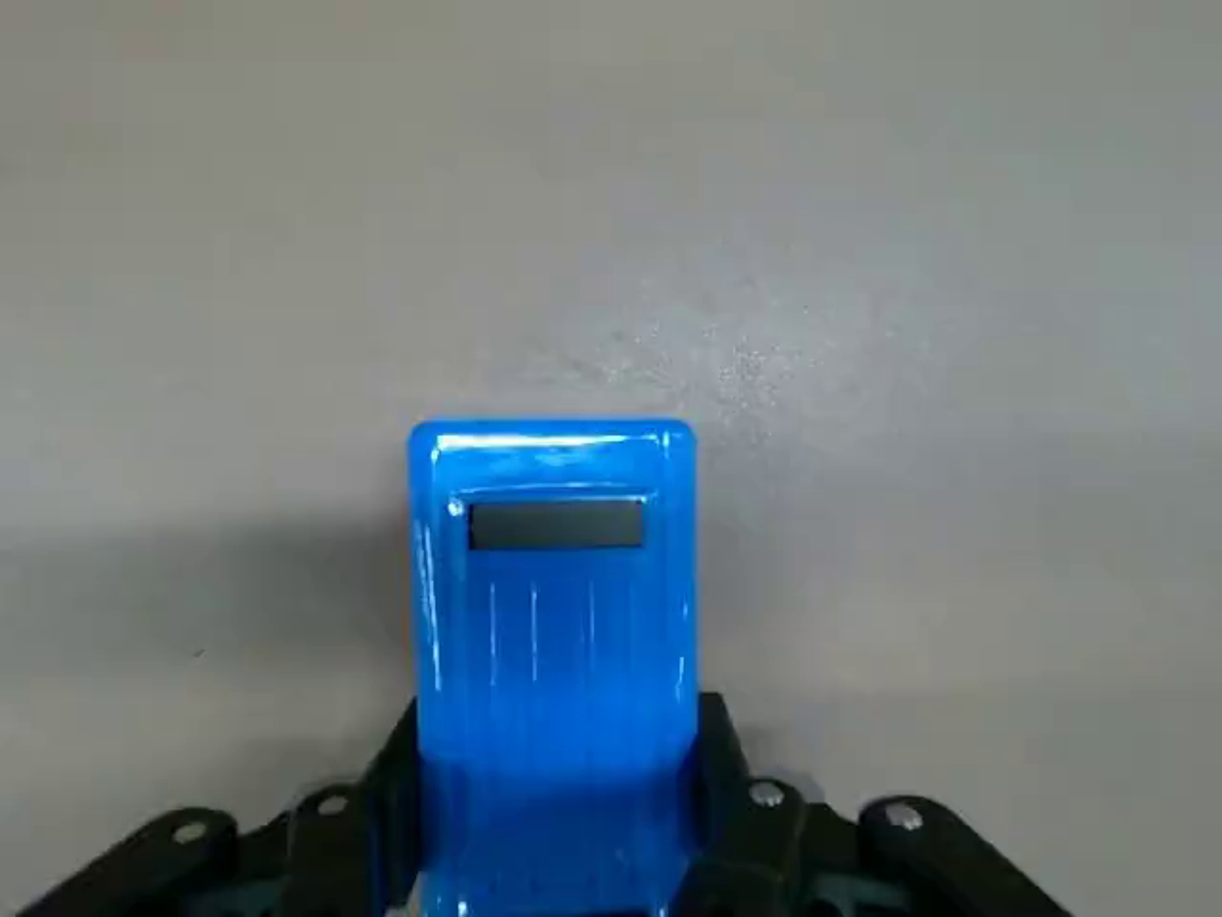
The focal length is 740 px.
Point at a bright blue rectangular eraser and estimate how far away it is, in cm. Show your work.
Pixel: (554, 526)
Edges: (416, 669), (695, 664)
Apparent span = √((695 - 416)² + (669 - 664)²) = 279 px
Physical span ≈ 4.7 cm
Depth = focal length · physical span / apparent span = 740 · 4.7 / 279 = 12.5 cm
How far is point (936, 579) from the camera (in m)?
0.166
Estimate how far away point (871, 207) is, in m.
0.167
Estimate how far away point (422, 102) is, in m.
0.162
